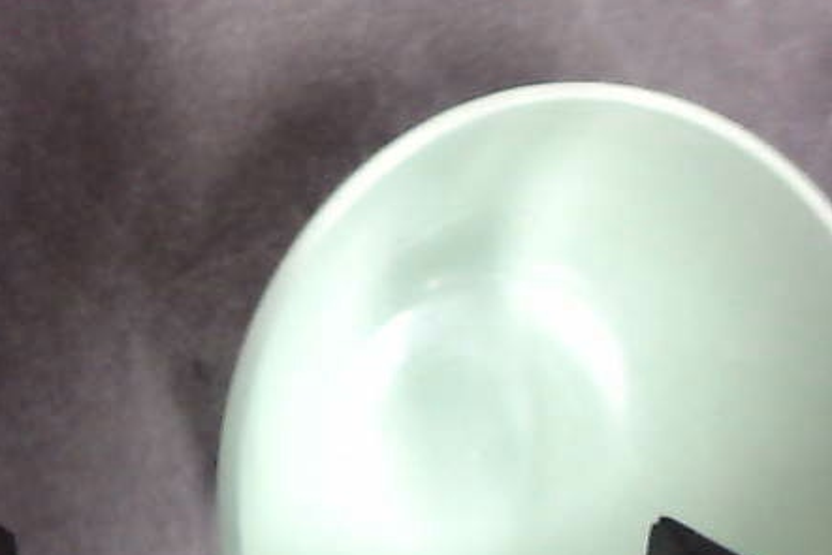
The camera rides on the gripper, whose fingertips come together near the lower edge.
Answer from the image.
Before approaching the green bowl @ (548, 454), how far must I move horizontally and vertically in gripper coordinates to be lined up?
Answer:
Right: 1.9 in, down: 0.9 in.
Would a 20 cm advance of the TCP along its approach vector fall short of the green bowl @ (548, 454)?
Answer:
No.
